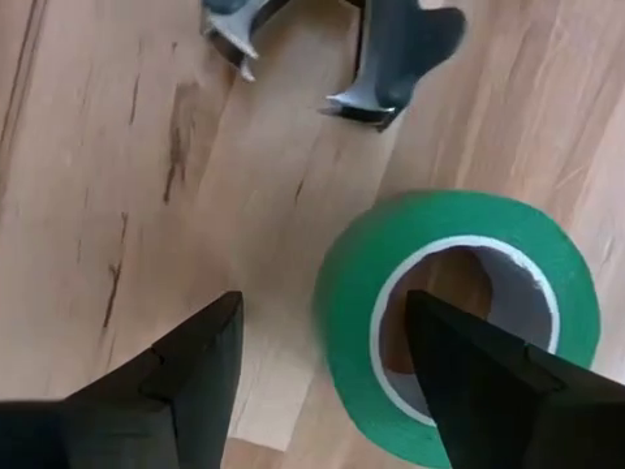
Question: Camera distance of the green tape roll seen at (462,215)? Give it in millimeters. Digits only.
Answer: 93

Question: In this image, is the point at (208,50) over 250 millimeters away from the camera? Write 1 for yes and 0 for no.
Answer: 0

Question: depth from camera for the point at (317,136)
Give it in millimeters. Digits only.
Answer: 110

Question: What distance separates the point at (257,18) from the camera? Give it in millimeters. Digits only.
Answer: 88

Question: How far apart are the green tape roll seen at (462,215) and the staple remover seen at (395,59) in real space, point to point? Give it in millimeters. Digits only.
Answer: 36

